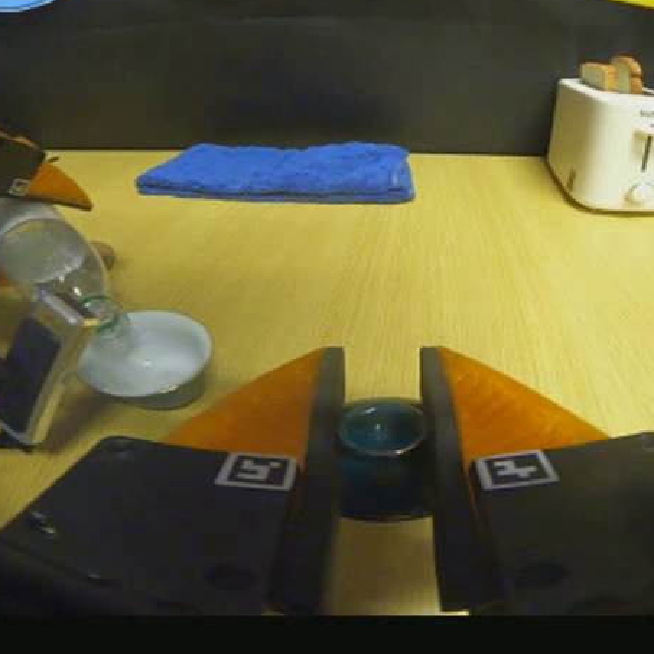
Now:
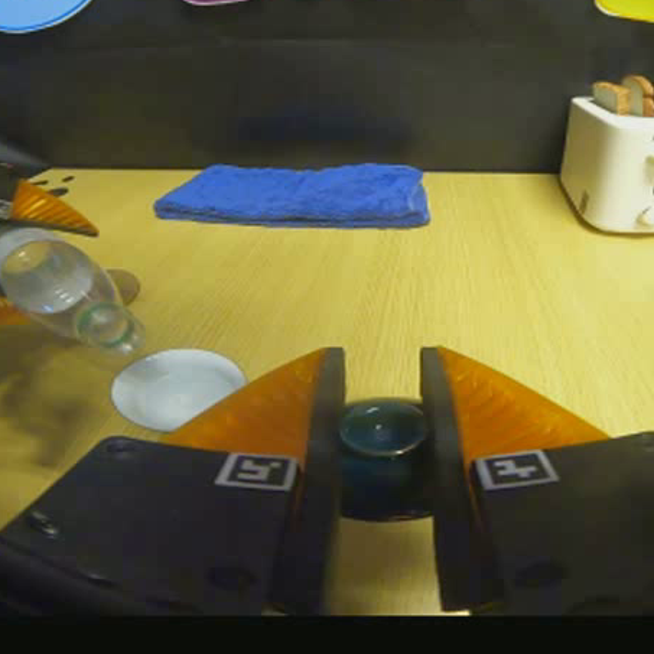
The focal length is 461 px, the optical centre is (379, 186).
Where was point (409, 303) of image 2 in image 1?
[391, 279]
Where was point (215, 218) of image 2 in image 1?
[197, 193]
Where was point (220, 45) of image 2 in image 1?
[209, 23]
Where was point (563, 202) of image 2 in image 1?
[551, 182]
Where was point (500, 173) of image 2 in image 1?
[487, 156]
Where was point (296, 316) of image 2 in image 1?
[276, 290]
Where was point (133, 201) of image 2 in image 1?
[117, 177]
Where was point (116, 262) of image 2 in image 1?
[97, 234]
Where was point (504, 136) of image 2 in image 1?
[491, 117]
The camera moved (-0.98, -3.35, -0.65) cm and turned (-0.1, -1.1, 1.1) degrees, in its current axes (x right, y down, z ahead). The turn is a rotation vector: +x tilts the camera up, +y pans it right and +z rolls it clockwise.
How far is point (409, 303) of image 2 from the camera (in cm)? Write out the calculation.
Same point in image 1: (391, 279)
Lens distortion: too large to triangulate
Estimated depth ~ 39.1 cm
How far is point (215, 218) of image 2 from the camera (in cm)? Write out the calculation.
Same point in image 1: (197, 193)
Lens distortion: too large to triangulate
Estimated depth ~ 56.6 cm
